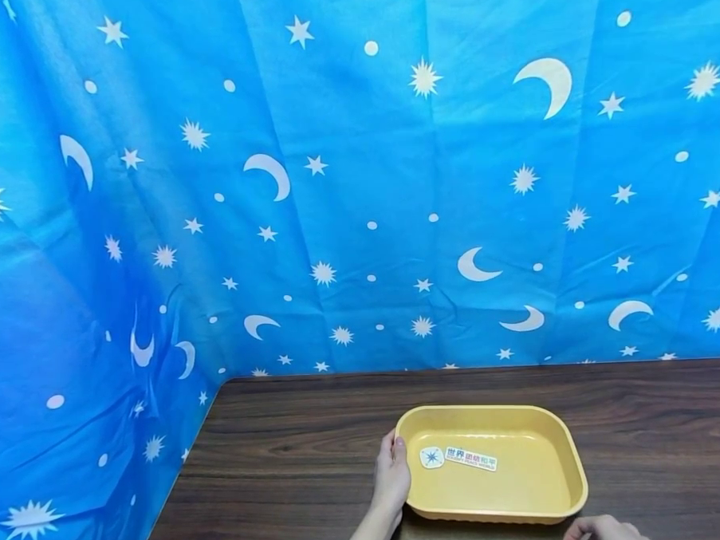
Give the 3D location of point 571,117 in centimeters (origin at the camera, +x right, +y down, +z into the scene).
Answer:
(26.0, -20.9, 47.9)

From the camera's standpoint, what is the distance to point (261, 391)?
2.562 feet

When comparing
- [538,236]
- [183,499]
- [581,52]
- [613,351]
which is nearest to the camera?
[581,52]

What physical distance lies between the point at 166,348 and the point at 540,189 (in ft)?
2.034

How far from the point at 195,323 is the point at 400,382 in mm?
390

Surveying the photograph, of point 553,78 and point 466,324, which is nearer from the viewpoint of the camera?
point 553,78

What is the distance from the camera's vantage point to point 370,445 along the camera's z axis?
2.078 ft

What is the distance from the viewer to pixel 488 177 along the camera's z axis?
0.506m

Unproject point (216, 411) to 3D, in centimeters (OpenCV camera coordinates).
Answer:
(-28.1, 30.9, 77.3)

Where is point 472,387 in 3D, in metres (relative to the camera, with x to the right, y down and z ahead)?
(0.204, 0.237, 0.704)

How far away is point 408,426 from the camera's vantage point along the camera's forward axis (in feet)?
1.935

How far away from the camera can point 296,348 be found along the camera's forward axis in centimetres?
75.2

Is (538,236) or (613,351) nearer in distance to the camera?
(538,236)

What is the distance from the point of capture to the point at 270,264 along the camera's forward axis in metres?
0.639

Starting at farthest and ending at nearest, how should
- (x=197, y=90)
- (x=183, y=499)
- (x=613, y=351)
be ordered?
(x=613, y=351) → (x=183, y=499) → (x=197, y=90)

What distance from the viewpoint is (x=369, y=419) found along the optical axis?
0.676 metres

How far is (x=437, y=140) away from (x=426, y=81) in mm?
73

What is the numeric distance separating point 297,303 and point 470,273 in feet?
0.968

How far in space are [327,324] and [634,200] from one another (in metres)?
0.513

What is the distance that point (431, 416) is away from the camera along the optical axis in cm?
61.0

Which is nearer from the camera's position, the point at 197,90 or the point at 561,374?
the point at 197,90

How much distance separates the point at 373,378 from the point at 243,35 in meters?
0.627

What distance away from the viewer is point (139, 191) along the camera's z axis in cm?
55.2
